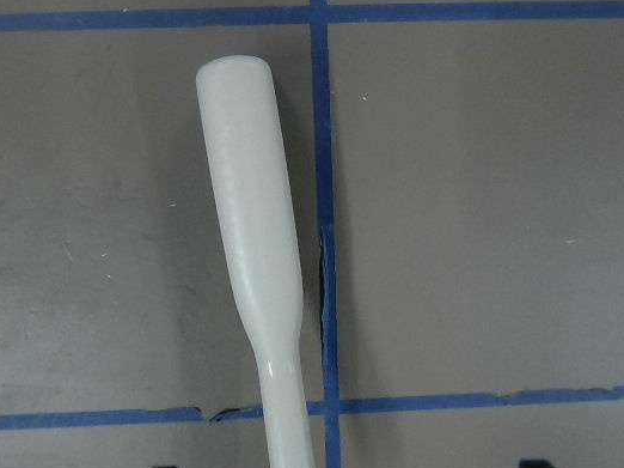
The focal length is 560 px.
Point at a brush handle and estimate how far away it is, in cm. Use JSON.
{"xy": [236, 91], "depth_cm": 27.1}
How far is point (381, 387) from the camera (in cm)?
35.8
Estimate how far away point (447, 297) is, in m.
0.349
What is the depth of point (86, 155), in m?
0.325
